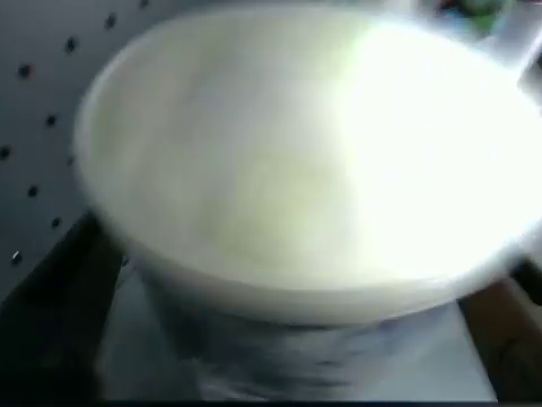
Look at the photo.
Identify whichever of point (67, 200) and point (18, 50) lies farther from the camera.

That's point (67, 200).

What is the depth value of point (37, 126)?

17.5 centimeters, roughly.

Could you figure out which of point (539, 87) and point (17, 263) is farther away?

That's point (539, 87).

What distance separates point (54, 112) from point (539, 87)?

Roughly 42.9 centimeters.

